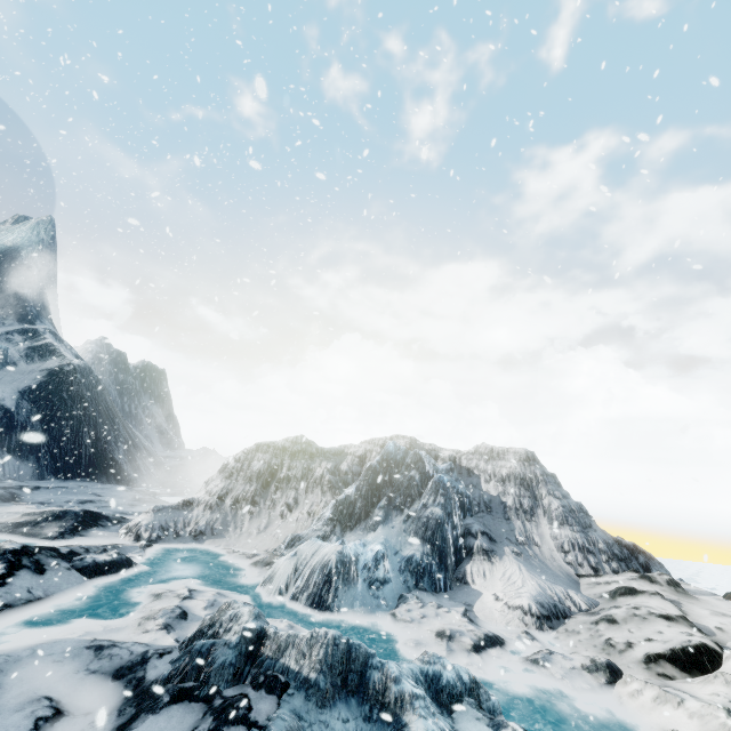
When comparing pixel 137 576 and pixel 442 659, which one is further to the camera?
pixel 137 576

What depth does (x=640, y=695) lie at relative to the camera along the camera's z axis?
701 cm

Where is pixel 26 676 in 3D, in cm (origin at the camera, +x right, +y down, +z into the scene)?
(-550, 506, 594)

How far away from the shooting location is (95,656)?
6.54 m

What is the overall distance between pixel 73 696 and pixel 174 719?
2.10m

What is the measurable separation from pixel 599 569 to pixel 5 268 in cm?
6463

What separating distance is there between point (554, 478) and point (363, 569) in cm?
1131

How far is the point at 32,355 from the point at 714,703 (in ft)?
162

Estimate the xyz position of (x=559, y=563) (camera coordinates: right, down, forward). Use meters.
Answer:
(7.47, 7.64, 14.09)

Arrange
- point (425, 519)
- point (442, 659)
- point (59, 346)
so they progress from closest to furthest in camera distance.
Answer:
point (442, 659) → point (425, 519) → point (59, 346)

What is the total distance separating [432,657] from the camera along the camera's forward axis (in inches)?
255

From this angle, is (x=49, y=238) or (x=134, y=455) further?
(x=49, y=238)

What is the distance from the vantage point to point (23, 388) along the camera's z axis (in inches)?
1220

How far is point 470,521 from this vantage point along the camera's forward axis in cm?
1542

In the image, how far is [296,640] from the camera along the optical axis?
5.95 meters

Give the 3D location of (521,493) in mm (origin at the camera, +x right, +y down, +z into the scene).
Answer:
(7192, 5927, 16859)

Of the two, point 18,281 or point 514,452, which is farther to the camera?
point 18,281

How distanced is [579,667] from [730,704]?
244 centimetres

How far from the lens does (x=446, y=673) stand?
20.5 ft

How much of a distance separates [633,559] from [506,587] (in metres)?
7.39

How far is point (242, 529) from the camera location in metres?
16.8

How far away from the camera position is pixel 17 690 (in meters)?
5.58

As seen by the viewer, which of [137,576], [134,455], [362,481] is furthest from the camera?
[134,455]
